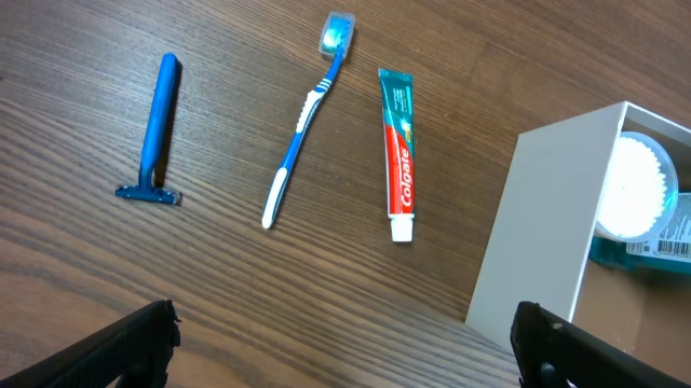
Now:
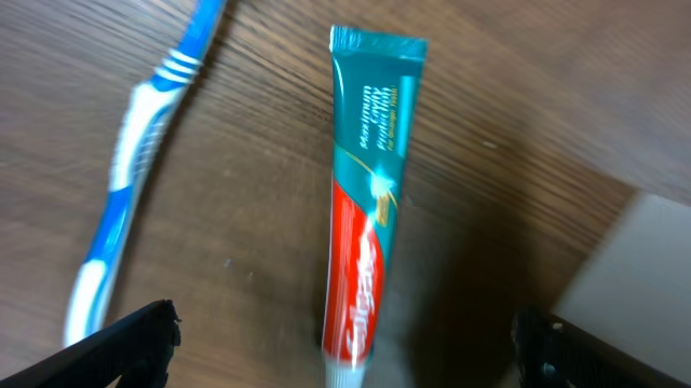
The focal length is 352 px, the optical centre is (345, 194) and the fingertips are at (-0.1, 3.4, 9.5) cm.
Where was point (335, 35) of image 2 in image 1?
[380, 71]
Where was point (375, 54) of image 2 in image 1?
[394, 78]
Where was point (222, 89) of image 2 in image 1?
[335, 96]
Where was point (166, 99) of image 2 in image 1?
[319, 95]
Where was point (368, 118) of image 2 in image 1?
[396, 99]
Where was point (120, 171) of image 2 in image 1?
[299, 125]
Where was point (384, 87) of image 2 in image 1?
[400, 89]
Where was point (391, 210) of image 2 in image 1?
[411, 135]
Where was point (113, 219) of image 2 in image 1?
[294, 146]
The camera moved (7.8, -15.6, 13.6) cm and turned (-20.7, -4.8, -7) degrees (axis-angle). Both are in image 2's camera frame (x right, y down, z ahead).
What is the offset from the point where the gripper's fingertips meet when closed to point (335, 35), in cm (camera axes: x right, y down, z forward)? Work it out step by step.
In image 1: (380, 71)
Lens distortion: small
With the camera's turn undone = (380, 71) rotated by (20.7, 4.8, 7) degrees = (450, -95)
Parallax in y = -95 - 35 = -130 px
Pixels from centre = -95 - 194 = -289 px
Depth = (focal length * move down - pixels from centre * move ahead) / parallax = (352 * (-15.6) - (-289) * 13.6) / (-130) = (-5491.2 - (-3930.4)) / (-130) = -1560.8 / (-130) = 12.0 cm
Right of the camera = (x - centre x) * depth / focal length = (335 - 345) * 12.0 / 352 = -0.3 cm
Down from the camera = (y - centre y) * depth / focal length = (35 - 194) * 12.0 / 352 = -5.4 cm
From the fingertips = (right, down, depth) - fingertips = (-0.3, -5.4, 12.0) - (-0.1, 3.4, 9.5) = (-0.2, -8.8, 2.5) cm
If I closed now, would that point be between the fingertips? no
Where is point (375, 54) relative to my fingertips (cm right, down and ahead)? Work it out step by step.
In image 1: (394, 78)
Lens distortion: small
With the camera's turn undone = (394, 78) rotated by (20.7, 4.8, 7) degrees = (465, -83)
Parallax in y = -83 - 54 = -137 px
Pixels from centre = -83 - 194 = -277 px
Depth = (focal length * move down - pixels from centre * move ahead) / parallax = (352 * (-15.6) - (-277) * 13.6) / (-137) = (-5491.2 - (-3767.2)) / (-137) = -1724 / (-137) = 12.6 cm
Right of the camera = (x - centre x) * depth / focal length = (375 - 345) * 12.6 / 352 = 1.1 cm
Down from the camera = (y - centre y) * depth / focal length = (54 - 194) * 12.6 / 352 = -5.0 cm
From the fingertips = (right, down, depth) - fingertips = (1.1, -5.0, 12.6) - (-0.1, 3.4, 9.5) = (1.2, -8.4, 3.1) cm
If I closed now, would that point be between the fingertips? no
